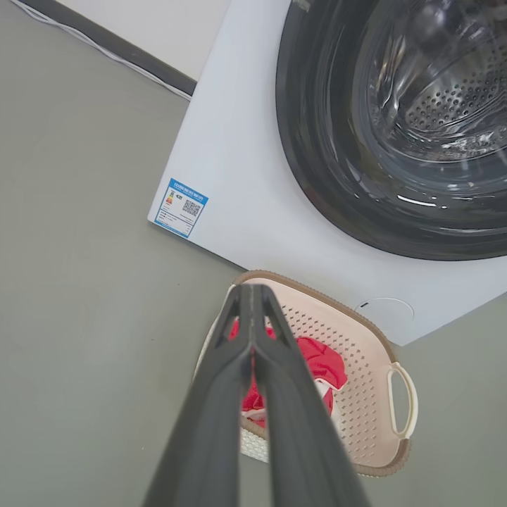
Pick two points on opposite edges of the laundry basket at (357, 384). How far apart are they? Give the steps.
Actual size: about 29.8 cm
Endpoints: (288, 279), (406, 458)
Size in pixels = sqrt((406 - 288)^2 + (458 - 279)^2) = 214 px
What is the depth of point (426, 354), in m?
0.862
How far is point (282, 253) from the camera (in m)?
0.667
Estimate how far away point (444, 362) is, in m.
0.878
